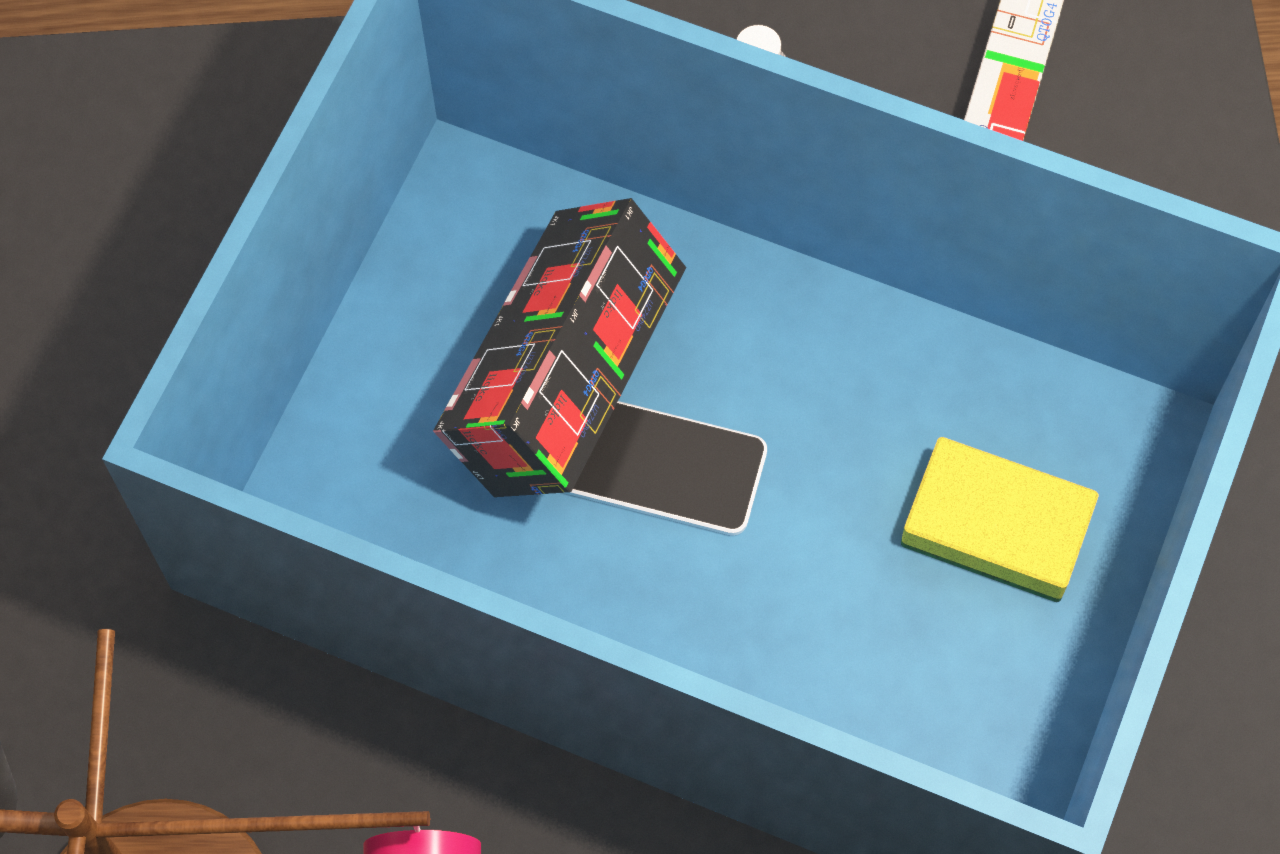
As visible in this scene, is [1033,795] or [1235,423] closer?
[1235,423]

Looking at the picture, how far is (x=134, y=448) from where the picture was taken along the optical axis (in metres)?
1.429

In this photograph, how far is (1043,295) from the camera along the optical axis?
163.5 centimetres

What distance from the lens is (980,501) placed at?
1612mm

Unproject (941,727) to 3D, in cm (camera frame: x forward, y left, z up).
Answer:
(158.4, -19.2, -19.1)

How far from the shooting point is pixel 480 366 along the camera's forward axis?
5.240ft

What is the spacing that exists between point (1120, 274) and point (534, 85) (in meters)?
0.407

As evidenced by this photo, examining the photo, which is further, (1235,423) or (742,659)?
(742,659)

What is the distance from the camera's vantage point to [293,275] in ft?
5.216

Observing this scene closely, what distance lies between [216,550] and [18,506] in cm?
22.0

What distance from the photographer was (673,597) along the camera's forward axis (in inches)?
63.80

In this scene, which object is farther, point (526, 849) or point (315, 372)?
point (315, 372)

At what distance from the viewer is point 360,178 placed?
1648mm

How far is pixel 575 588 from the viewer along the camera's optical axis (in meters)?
1.624

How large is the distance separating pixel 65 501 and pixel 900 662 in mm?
560

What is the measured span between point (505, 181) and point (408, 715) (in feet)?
1.282

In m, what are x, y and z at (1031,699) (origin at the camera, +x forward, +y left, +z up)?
(1.591, -0.250, -0.174)
